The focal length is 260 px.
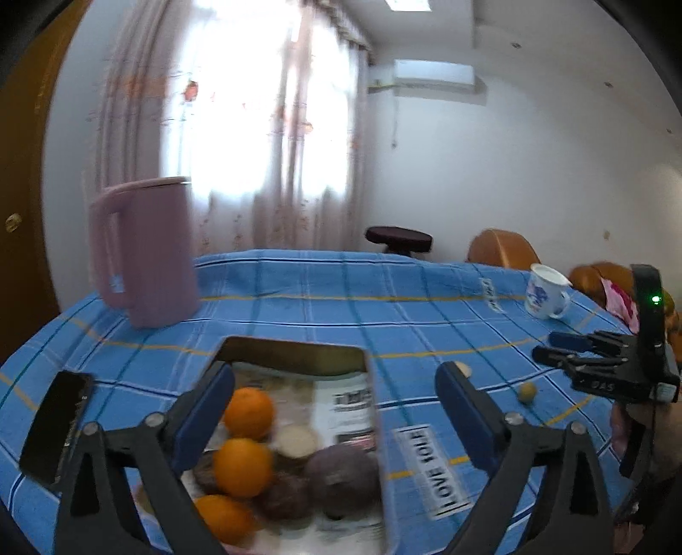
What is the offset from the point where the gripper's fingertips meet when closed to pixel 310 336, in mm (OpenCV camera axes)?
(-30, 24, 214)

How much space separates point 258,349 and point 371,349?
0.144 meters

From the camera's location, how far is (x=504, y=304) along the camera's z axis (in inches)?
18.87

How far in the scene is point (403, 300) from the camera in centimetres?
46.1

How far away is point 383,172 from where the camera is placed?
96.62 inches

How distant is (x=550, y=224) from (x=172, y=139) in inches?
119.17

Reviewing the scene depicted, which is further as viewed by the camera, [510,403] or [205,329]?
[205,329]

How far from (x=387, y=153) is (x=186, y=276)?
101.34 inches

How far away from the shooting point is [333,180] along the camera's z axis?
207.9 cm

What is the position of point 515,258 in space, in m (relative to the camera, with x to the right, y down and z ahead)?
(1.044, -0.194, 1.215)

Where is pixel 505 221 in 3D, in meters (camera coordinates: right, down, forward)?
(1.700, -0.692, 2.094)

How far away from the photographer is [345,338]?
0.346 meters

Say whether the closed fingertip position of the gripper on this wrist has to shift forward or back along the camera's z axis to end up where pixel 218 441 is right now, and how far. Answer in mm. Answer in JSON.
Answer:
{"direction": "forward", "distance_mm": 45}

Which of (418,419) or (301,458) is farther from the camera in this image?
(418,419)

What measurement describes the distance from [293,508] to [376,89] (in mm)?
3072

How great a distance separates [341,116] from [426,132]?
36.06 inches

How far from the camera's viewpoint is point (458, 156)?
2.089 meters

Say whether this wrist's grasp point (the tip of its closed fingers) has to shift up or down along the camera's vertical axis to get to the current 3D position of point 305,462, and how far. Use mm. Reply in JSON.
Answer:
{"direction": "down", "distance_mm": 82}

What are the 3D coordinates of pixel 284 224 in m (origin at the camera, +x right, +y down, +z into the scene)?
(-0.297, -0.408, 1.516)

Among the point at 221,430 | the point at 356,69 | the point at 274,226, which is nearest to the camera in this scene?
the point at 221,430

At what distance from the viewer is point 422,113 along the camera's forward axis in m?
2.066

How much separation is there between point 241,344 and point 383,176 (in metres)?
2.610

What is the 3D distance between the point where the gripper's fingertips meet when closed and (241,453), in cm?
8.3

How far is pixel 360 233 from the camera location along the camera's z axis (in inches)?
103.26

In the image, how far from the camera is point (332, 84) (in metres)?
1.619

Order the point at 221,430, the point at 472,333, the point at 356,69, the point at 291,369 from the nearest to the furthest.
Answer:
the point at 221,430
the point at 291,369
the point at 472,333
the point at 356,69
